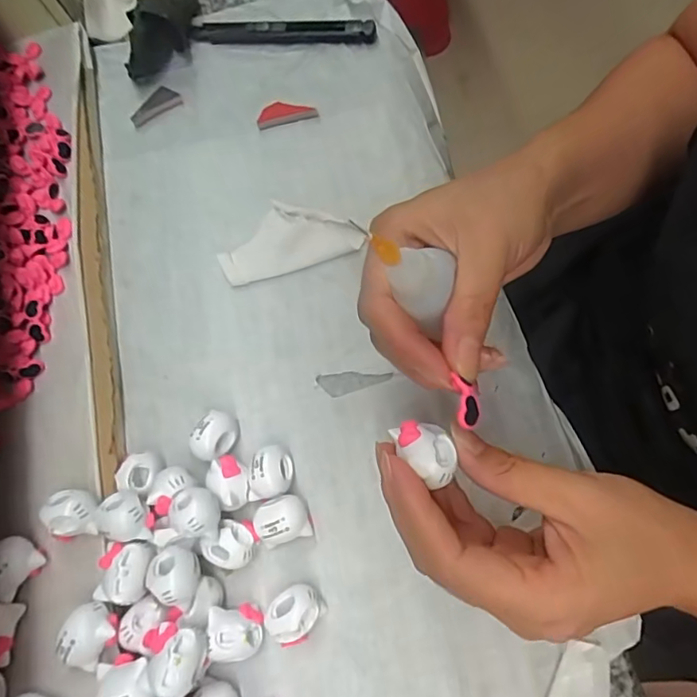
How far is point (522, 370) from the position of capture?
0.915 feet

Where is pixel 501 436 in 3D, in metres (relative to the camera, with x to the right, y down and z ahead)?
(0.079, 0.045, 0.264)

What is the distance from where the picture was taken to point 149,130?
0.354 meters

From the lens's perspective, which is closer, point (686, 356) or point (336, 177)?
point (686, 356)

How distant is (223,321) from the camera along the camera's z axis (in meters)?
0.304

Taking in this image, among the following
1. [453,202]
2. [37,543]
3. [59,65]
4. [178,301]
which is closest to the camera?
[453,202]

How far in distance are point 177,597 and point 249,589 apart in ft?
0.127

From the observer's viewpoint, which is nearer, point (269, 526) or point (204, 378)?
point (269, 526)

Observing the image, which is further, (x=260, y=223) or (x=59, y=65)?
(x=59, y=65)

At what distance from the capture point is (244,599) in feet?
0.851

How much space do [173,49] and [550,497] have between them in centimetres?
36.9

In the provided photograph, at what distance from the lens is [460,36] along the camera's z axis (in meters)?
1.367

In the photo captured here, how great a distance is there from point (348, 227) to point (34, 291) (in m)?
0.178

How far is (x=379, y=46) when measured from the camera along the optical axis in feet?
1.148

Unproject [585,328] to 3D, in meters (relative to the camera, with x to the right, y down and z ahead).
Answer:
(0.168, -0.015, 0.355)

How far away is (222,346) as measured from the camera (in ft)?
0.984

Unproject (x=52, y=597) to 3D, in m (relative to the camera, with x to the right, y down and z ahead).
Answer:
(-0.138, 0.116, 0.263)

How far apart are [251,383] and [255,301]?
4.8cm

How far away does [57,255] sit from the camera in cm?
31.1

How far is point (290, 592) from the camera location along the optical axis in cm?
24.6

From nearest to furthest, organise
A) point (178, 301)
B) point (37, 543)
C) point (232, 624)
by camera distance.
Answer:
point (232, 624)
point (37, 543)
point (178, 301)

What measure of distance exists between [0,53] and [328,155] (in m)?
0.230

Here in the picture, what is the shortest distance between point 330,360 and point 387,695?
0.521ft
